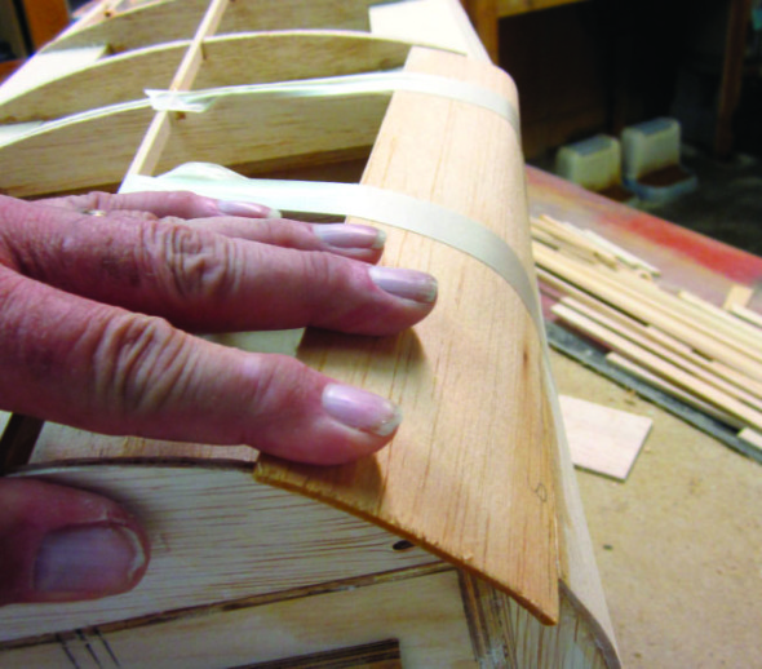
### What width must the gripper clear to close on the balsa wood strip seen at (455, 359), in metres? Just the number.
0.058

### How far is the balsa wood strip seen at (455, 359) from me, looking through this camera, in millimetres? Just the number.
256

